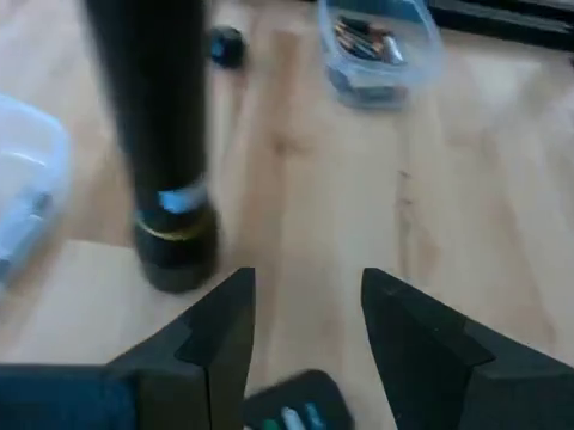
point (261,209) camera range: 27 centimeters
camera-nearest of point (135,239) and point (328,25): point (135,239)
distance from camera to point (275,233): 26 centimeters
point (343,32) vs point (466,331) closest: point (466,331)
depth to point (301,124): 32 centimeters
